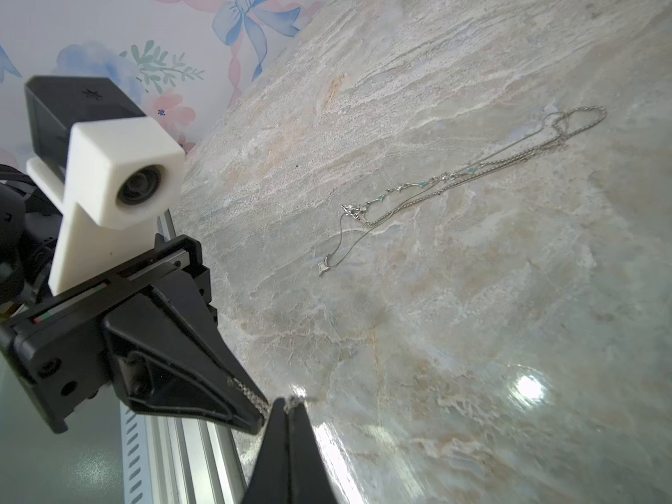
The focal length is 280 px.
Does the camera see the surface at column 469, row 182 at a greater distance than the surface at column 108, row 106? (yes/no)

yes

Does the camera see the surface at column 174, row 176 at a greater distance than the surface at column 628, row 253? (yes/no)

no

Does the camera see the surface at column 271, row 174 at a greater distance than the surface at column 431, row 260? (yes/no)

yes

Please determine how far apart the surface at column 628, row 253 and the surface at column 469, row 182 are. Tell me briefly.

Around 10.2 cm, point to point.

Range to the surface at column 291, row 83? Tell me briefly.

About 44.3 cm from the camera.

